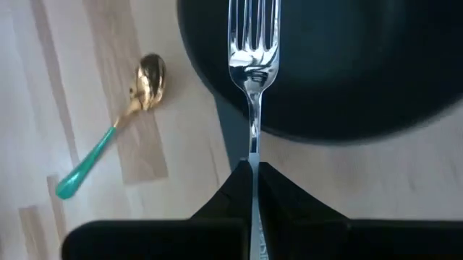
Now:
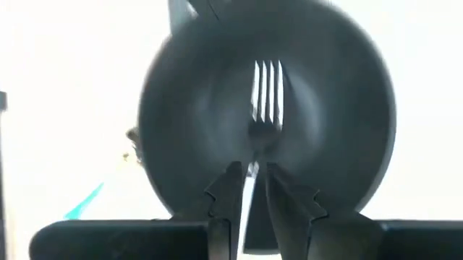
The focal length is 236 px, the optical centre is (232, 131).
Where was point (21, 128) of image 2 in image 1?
out of view
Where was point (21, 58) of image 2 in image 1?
out of view
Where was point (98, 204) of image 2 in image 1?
[103, 163]
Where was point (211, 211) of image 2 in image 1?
on the gripper
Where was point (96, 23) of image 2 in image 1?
out of view
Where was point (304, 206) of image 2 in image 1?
on the gripper
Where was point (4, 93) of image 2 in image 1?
out of view
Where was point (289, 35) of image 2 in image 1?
out of view
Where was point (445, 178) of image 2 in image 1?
out of view
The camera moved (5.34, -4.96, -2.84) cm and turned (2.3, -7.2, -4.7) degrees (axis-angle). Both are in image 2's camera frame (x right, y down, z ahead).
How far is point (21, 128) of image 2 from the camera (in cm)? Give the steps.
Same point in image 1: out of view, so can't triangulate
Depth by eye ≈ 30.5 cm
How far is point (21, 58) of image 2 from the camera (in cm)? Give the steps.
Same point in image 1: out of view, so can't triangulate
Depth by eye ≈ 31.0 cm
